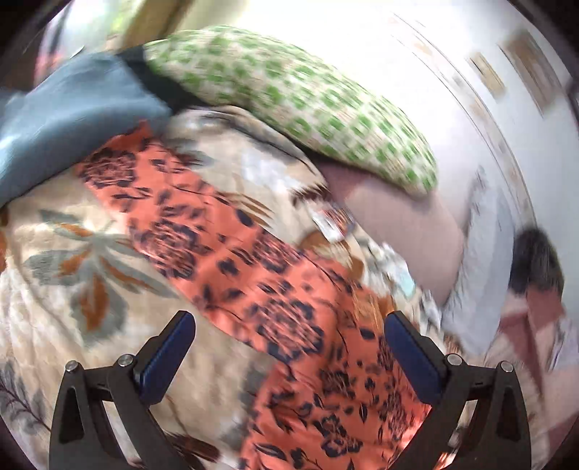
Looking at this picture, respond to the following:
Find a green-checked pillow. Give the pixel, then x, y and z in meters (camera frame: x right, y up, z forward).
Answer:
[290,94], at (0.002, 0.268, 0.318)

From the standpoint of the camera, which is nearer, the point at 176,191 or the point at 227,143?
the point at 176,191

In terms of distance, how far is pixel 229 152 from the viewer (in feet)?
1.121

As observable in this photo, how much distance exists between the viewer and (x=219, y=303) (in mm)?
206

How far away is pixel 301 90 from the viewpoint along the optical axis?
12.56 inches

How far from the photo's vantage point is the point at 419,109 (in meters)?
0.537

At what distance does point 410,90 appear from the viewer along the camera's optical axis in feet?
1.667

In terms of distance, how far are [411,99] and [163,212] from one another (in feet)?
2.540

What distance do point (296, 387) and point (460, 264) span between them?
0.603 meters

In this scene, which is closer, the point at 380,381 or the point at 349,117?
the point at 380,381

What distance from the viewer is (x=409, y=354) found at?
0.266 feet

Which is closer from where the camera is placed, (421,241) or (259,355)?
(259,355)

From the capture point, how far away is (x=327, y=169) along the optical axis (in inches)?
18.93

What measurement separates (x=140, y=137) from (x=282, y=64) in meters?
0.277

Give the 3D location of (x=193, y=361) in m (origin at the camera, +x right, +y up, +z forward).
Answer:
(-0.086, -0.101, 0.168)

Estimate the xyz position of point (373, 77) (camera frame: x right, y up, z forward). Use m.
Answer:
(0.281, 0.565, 0.529)

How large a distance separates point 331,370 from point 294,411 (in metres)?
0.070

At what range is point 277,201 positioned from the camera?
36.3cm
